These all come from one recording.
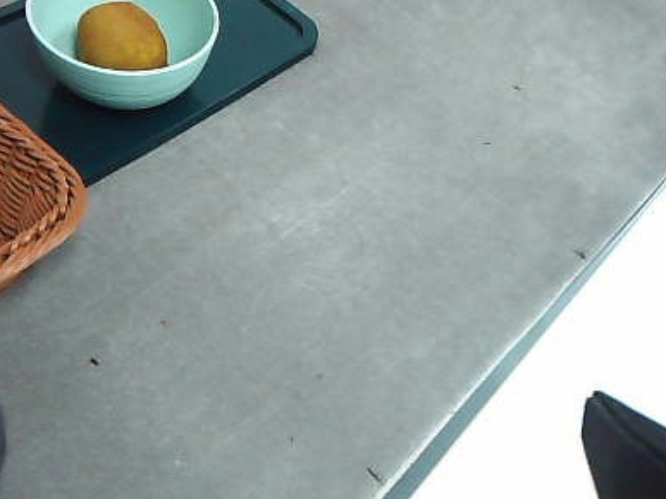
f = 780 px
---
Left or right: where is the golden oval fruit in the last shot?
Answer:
left
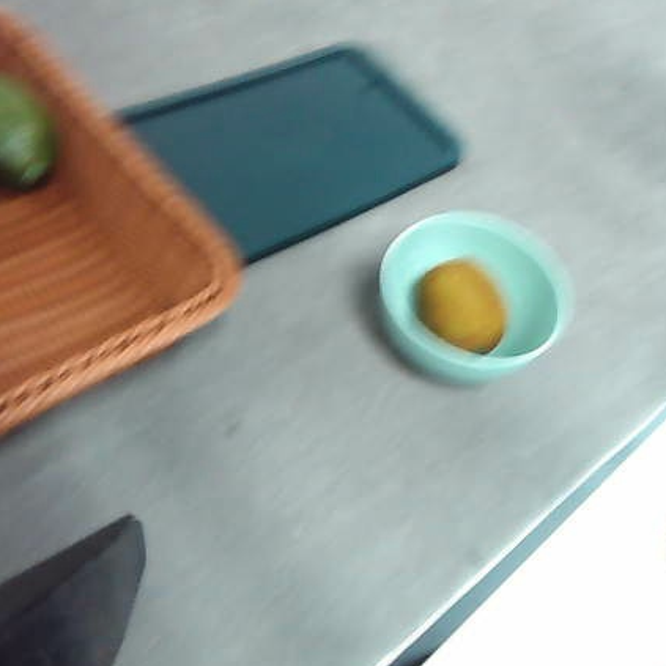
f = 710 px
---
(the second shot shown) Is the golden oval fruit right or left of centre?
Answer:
right
